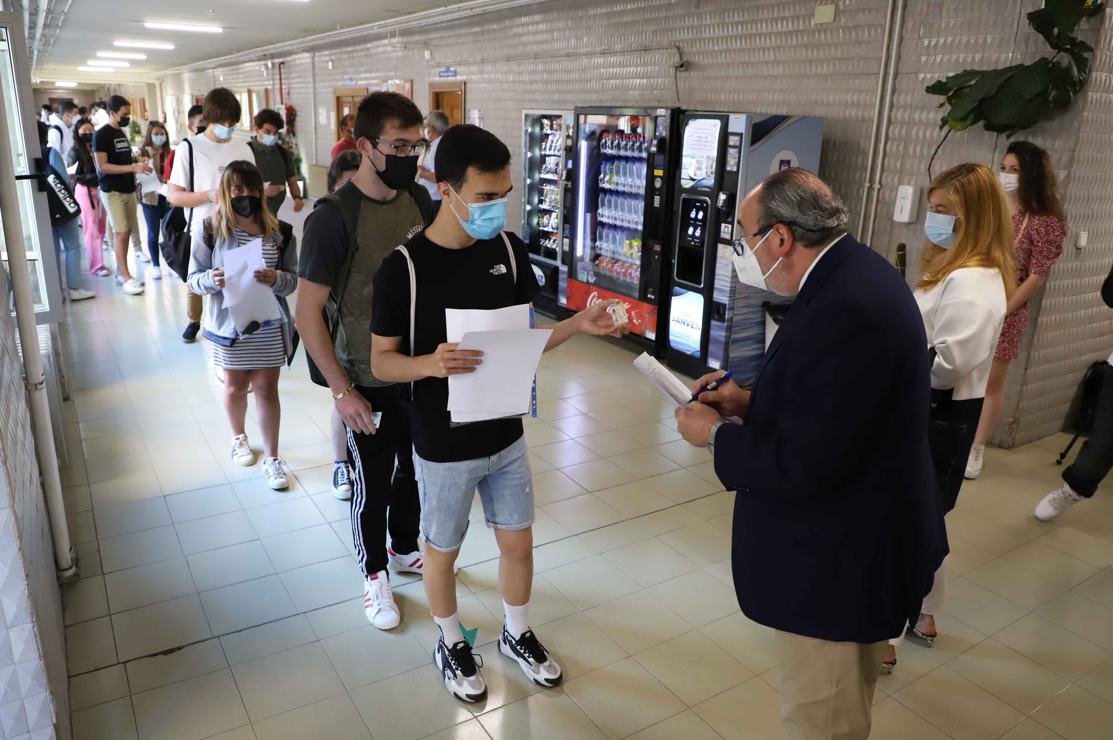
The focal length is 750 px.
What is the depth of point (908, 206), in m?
4.773
